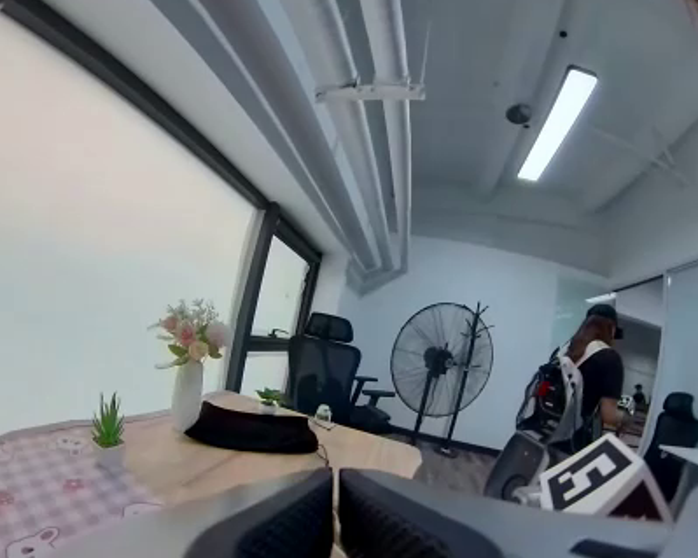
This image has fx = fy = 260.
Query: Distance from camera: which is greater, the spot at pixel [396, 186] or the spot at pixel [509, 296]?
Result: The spot at pixel [509, 296]
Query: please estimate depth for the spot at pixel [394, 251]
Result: 2.82 metres
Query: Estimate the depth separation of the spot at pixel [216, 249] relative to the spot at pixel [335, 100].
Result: 0.27 metres
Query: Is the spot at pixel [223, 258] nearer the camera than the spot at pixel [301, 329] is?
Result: Yes
